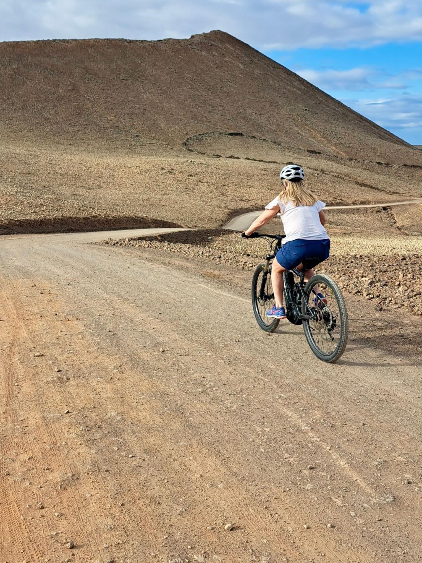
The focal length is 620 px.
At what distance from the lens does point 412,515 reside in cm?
364

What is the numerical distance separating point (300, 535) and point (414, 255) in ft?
40.3

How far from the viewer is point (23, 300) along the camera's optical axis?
9567 mm

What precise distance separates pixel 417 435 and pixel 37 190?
1315 inches

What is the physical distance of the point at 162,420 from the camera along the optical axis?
4971mm

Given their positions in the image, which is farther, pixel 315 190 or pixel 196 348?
pixel 315 190

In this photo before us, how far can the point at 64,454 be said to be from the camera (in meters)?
4.39

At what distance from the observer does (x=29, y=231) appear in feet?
86.8

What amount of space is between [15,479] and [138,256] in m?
11.7

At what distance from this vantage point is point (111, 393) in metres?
5.56

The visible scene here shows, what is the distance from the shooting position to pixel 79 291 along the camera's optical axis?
1029 centimetres

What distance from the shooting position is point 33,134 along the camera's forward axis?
73.2m

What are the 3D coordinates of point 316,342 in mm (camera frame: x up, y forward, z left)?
(-649, 6783, -1134)

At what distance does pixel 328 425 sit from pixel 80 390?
221 cm

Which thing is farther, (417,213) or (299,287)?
(417,213)

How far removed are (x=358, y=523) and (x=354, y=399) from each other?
76.3 inches

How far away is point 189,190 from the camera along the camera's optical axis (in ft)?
148

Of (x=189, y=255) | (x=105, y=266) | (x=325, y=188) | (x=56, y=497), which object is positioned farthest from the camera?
(x=325, y=188)

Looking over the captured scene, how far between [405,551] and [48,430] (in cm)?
267

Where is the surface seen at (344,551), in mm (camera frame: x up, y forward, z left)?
(-1372, 3329, -684)

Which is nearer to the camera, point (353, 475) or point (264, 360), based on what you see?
point (353, 475)

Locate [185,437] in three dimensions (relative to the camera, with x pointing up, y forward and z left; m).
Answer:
(-1.13, 4.65, 0.19)

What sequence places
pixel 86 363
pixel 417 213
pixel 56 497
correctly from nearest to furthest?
pixel 56 497 → pixel 86 363 → pixel 417 213
